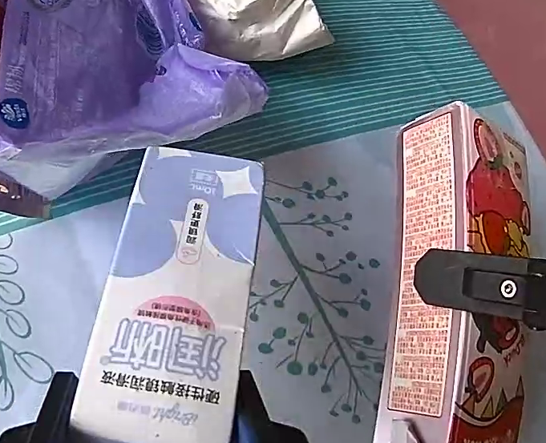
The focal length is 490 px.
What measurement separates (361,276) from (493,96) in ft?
0.642

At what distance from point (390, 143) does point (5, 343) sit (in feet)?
0.711

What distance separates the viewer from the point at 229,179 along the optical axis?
0.128m

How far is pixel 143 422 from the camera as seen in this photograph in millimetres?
92

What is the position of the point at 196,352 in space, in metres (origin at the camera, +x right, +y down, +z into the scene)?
(-0.016, 0.028, 0.103)

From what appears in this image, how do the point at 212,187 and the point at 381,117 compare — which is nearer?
the point at 212,187

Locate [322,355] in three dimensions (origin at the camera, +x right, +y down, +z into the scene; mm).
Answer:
(23, 56, 205)

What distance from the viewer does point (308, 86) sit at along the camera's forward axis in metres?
0.268

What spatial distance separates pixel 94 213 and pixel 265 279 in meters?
0.078

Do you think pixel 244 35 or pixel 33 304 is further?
pixel 244 35

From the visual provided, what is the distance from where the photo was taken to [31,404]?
0.520 feet

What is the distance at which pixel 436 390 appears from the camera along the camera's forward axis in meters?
0.156

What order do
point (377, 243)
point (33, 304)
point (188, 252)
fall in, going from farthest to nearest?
point (377, 243) > point (33, 304) > point (188, 252)

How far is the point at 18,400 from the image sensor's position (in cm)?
15.7

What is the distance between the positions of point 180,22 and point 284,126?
0.075m

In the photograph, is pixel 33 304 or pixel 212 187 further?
pixel 33 304

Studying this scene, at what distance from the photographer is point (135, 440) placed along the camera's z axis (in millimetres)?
90

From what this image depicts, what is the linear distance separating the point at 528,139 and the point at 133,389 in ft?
1.072

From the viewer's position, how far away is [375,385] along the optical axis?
20.7 cm

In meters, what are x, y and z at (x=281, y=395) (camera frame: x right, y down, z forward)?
(0.006, 0.069, 0.192)

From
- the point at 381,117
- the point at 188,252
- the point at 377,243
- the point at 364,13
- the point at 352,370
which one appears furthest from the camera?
the point at 364,13

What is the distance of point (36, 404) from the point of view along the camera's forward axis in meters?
0.159

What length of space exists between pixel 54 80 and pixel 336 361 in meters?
0.159
